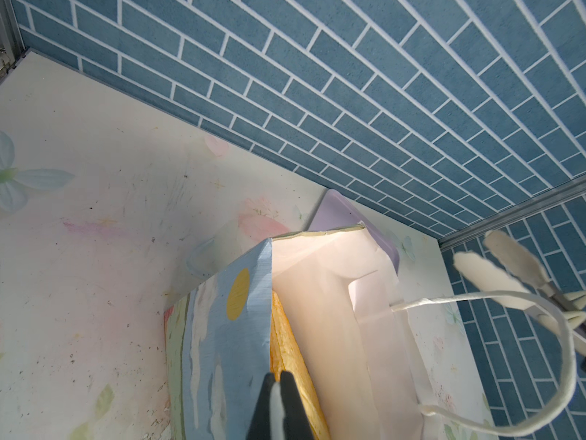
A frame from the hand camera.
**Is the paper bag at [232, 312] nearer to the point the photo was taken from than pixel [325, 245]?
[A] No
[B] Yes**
B

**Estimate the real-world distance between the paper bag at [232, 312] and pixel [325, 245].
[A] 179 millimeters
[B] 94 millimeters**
B

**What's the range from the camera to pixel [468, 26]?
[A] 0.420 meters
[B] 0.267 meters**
A

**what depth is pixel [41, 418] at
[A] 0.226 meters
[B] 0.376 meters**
A

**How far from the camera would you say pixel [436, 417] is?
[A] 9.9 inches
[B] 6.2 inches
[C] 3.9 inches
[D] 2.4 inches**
B

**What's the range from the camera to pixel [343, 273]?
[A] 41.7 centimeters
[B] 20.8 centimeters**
B

